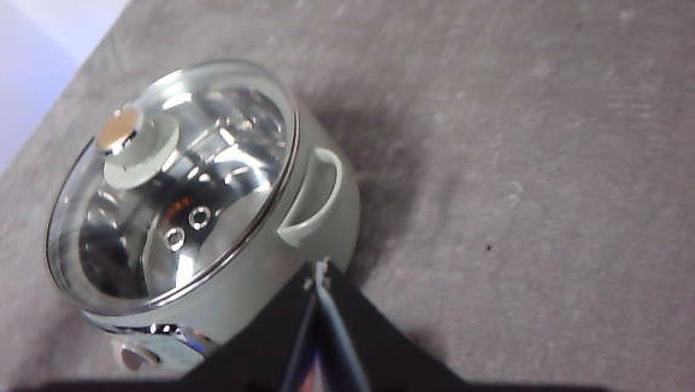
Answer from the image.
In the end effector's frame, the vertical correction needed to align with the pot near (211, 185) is 13.7cm down.
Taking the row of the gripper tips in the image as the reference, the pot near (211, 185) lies above it.
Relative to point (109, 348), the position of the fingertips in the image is higher.
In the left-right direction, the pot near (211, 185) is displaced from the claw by 10.7cm to the left.
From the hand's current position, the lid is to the left.
